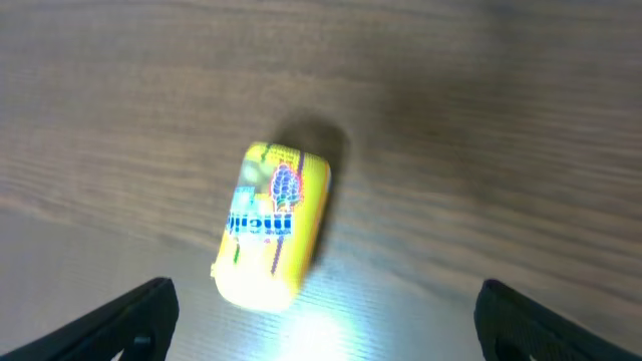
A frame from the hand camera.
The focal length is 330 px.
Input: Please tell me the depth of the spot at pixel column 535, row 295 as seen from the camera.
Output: I'd estimate 0.202 metres.
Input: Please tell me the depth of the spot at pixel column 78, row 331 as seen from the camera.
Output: I'd estimate 0.062 metres.
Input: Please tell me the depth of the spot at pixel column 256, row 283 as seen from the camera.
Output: I'd estimate 0.182 metres.
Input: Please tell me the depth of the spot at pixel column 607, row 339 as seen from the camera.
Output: I'd estimate 0.193 metres.
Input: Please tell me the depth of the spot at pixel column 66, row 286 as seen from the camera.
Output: I'd estimate 0.275 metres.
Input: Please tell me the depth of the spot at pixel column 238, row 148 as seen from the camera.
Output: I'd estimate 0.250 metres.
